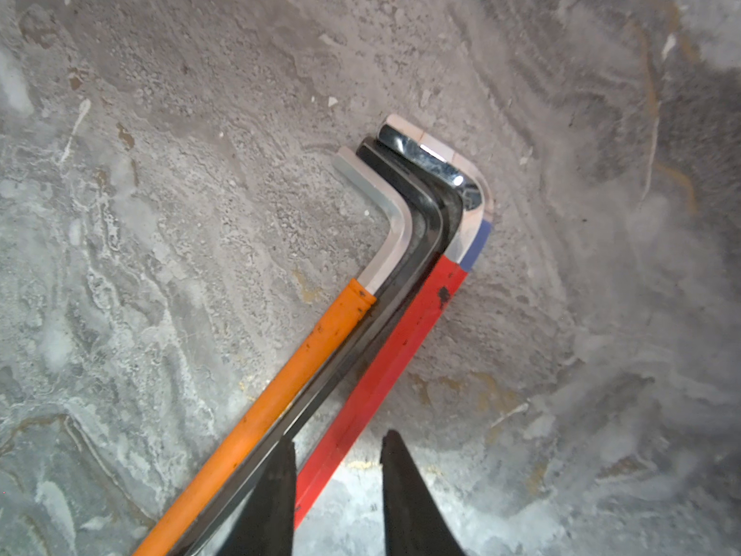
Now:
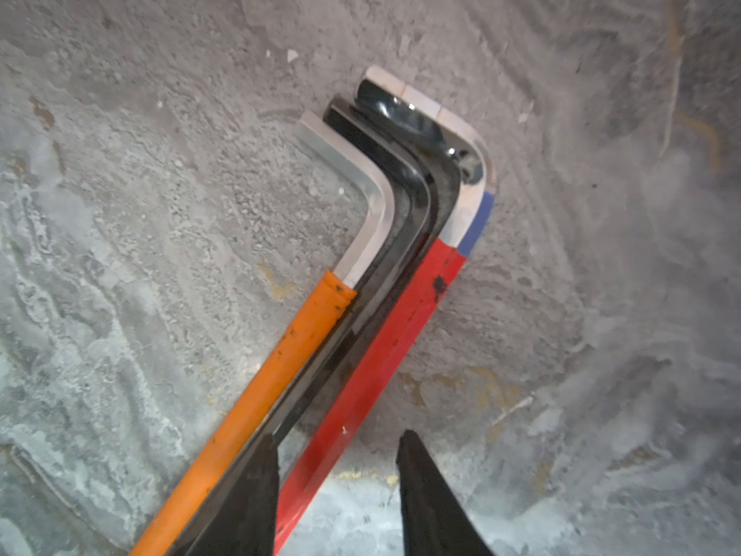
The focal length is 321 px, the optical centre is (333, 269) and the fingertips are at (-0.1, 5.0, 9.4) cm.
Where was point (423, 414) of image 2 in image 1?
[429, 412]
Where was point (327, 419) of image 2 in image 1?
[343, 412]
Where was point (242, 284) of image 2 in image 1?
[277, 287]
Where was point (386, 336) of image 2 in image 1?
[398, 338]
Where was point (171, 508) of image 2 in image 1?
[199, 483]
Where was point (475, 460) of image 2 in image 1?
[474, 458]
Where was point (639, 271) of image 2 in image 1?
[625, 296]
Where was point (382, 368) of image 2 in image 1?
[393, 366]
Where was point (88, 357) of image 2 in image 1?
[140, 342]
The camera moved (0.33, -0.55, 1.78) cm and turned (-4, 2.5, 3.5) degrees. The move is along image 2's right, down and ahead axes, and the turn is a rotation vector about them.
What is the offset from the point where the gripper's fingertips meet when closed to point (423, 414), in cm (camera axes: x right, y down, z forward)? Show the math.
Same point in image 1: (429, 412)
Lens distortion: small
Corrected for the turn = (429, 412) rotated by (4, -2.5, -3.5) degrees = (419, 379)
Parallax in y = 379 - 414 = -35 px
Pixels from centre = 379 - 269 = 110 px
Depth = (focal length · move down - pixels from centre · move ahead) / parallax = (321 · (-0.55) - 110 · 1.78) / (-35) = (-176.55 - 195.8) / (-35) = -372.35 / (-35) = 10.6 cm
Right of the camera ≈ 3.0 cm
Down from the camera ≈ 4.6 cm
From the fingertips = (right, down, depth) - fingertips = (3.0, 4.6, 10.6) - (-0.1, 5.0, 9.4) = (3.1, -0.4, 1.2) cm
Between the fingers? maybe
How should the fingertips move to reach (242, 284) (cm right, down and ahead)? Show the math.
Same point in image 1: (277, 287)
Lens distortion: small
Corrected for the turn = (277, 287) rotated by (4, -2.5, -3.5) degrees = (263, 268)
Parallax in x = 263 - 242 = 21 px
Pixels from centre = 263 - 333 = -70 px
Depth = (focal length · move right - pixels from centre · move ahead) / parallax = (321 · 0.33 - (-70) · 1.78) / 21 = (105.93 - (-124.6)) / 21 = 230.53 / 21 = 11.0 cm
Right of the camera = (x - centre x) · depth / focal length = (242 - 333) · 11.0 / 321 = -3.1 cm
Down from the camera = (y - centre y) · depth / focal length = (284 - 269) · 11.0 / 321 = 0.5 cm
From the fingertips = (right, down, depth) - fingertips = (-3.1, 0.5, 11.0) - (-0.1, 5.0, 9.4) = (-3.0, -4.5, 1.6) cm
Between the fingers? no
